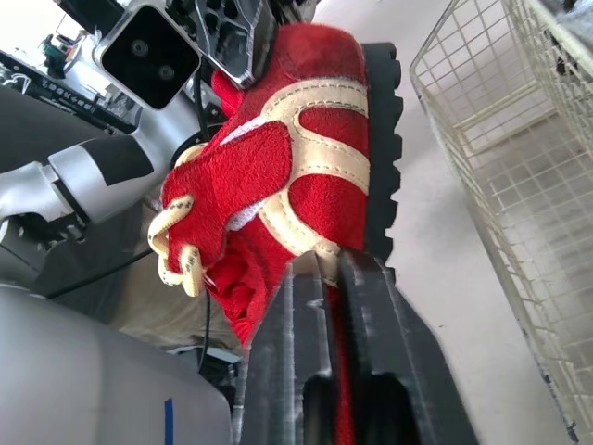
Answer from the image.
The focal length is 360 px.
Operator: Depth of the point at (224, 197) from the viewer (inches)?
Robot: 4.5 inches
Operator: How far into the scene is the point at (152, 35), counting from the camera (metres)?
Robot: 0.189 metres
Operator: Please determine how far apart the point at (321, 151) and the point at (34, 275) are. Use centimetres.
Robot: 29.7 centimetres
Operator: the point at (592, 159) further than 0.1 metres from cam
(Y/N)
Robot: Y
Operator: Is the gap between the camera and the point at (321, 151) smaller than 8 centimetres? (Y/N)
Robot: N
